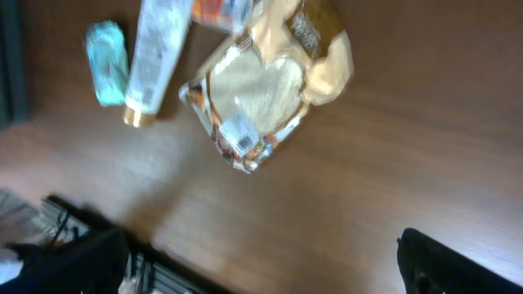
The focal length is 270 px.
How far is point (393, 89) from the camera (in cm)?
27.3
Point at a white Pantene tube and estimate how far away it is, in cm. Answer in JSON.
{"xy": [164, 20], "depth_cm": 34.6}
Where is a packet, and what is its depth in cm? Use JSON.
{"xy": [279, 69], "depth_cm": 31.4}
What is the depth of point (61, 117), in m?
0.54
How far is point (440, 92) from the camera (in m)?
0.26
